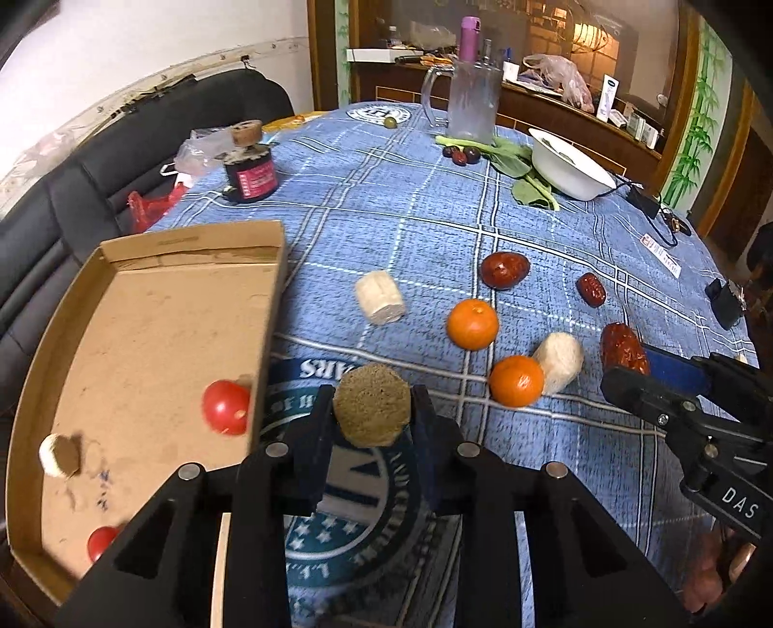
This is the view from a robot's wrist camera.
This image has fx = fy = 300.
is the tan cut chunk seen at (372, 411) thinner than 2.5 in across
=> yes
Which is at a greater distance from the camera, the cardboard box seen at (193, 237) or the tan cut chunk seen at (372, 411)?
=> cardboard box
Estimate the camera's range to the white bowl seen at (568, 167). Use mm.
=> 281
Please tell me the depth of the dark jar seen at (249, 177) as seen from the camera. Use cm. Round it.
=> 28
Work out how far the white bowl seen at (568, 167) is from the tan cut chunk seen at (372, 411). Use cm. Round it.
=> 38
